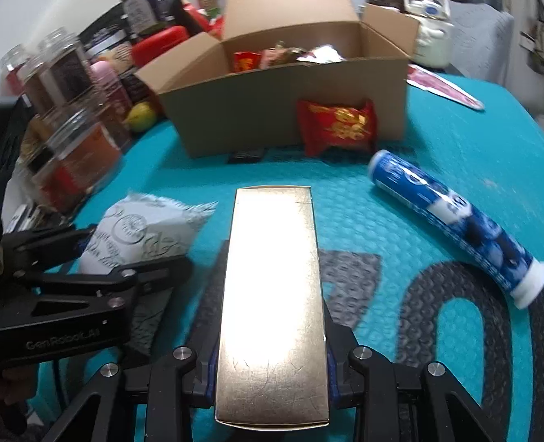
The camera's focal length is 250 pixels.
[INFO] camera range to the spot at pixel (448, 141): 0.203 meters.
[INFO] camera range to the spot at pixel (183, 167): 0.261 meters.
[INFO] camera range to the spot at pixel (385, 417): 0.046 meters.
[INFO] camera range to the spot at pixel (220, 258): 0.170 meters.
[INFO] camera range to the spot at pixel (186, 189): 0.232 meters.
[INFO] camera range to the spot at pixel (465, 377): 0.084 meters.
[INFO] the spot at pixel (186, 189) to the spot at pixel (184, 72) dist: 0.151 meters.
